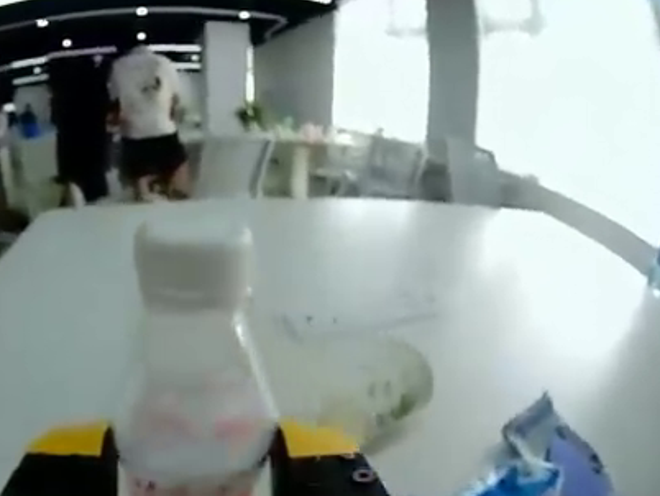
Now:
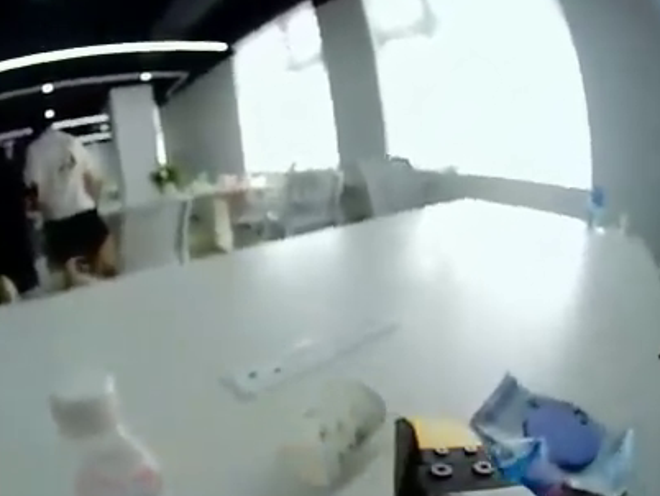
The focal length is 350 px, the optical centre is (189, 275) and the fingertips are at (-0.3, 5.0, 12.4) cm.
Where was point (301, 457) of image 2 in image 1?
[344, 408]
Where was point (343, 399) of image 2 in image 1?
[395, 364]
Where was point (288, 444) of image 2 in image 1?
[335, 392]
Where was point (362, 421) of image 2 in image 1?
[407, 390]
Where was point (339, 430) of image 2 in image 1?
[386, 392]
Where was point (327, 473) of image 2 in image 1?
[364, 433]
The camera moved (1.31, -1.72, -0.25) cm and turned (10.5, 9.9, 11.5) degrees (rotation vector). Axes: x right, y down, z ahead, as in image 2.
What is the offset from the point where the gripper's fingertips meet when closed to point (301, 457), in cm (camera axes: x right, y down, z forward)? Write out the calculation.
Same point in image 1: (344, 408)
Lens distortion: too large to triangulate
Depth ≈ 24.3 cm
Right of the camera ≈ 8.9 cm
Down from the camera ≈ 14.6 cm
Offset = (right, down, depth) − fingertips = (8.9, 14.6, 24.3) − (-0.3, 5.0, 12.4) = (9.2, 9.6, 11.9) cm
Between the fingers? no
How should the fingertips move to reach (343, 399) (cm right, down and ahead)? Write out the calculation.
Same point in image 1: (395, 364)
Lens distortion: too large to triangulate
Depth ≈ 25.5 cm
Right of the camera ≈ 12.7 cm
Down from the camera ≈ 10.3 cm
Offset = (right, down, depth) − fingertips = (12.7, 10.3, 25.5) − (-0.3, 5.0, 12.4) = (13.0, 5.3, 13.1) cm
Between the fingers? no
